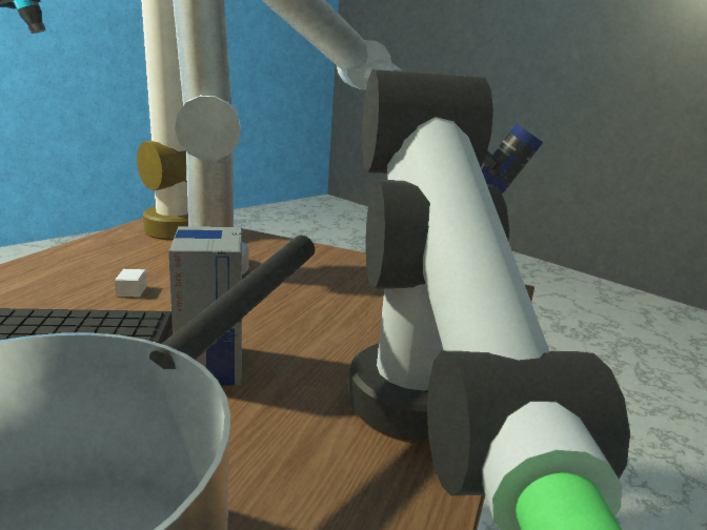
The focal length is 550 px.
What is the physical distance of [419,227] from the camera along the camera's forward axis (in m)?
0.403

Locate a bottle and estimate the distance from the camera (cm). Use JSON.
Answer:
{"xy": [31, 15], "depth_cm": 109.5}

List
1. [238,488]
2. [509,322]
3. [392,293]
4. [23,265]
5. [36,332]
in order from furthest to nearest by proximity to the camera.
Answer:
[23,265]
[36,332]
[392,293]
[238,488]
[509,322]

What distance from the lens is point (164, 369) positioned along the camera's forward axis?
0.343m

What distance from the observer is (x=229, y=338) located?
1.608 feet

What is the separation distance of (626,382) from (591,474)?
6.277ft

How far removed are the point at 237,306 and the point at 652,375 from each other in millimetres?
2046

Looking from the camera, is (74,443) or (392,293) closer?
(74,443)

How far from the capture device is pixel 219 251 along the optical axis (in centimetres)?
46.0

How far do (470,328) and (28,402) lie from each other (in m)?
0.286

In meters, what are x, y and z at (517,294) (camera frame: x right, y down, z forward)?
(0.107, 0.020, 0.365)

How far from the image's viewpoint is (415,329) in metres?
0.442

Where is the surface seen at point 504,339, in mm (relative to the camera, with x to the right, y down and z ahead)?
(94, 46, 345)

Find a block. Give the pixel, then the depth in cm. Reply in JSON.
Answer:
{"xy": [130, 283], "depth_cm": 65.9}

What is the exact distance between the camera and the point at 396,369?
46.2cm

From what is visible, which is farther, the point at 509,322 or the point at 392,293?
the point at 392,293

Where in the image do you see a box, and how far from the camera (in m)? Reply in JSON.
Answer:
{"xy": [202, 283], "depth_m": 0.467}

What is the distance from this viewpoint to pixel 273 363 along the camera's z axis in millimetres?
550

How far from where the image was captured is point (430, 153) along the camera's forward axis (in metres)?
0.427

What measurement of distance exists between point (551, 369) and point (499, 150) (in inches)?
20.30
